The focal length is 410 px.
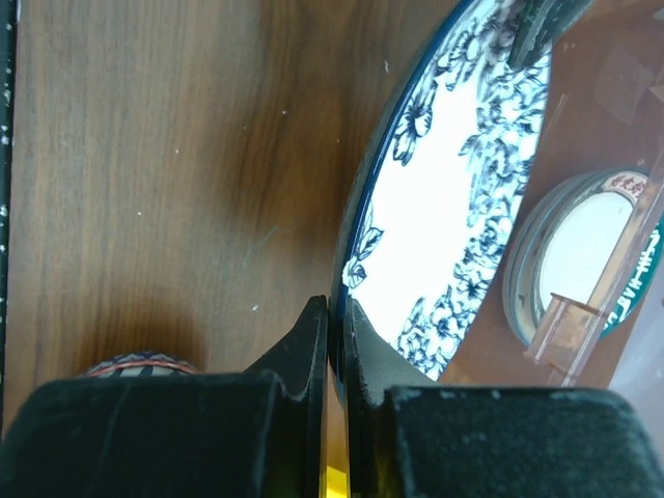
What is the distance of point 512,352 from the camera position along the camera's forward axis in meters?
0.46

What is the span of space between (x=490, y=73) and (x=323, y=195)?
159mm

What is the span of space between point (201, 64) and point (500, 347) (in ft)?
1.31

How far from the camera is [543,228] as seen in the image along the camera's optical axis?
14.86 inches

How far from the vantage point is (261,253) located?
31.6cm

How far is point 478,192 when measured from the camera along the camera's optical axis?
0.25 meters

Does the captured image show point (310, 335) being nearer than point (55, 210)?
Yes

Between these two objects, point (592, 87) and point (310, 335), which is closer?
point (310, 335)

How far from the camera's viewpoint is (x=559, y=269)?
1.366 ft

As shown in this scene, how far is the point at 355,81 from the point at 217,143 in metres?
0.11

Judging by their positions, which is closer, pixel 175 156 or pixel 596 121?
pixel 175 156

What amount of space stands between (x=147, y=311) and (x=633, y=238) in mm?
321

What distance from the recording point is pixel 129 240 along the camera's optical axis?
0.28 meters

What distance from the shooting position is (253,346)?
337 mm

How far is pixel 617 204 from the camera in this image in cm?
42.4

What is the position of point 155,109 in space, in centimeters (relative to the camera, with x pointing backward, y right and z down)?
(-25.8, -11.8, -9.3)

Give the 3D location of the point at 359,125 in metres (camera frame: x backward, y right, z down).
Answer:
(-0.315, 0.015, -0.101)

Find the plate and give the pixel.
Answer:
(457, 208)
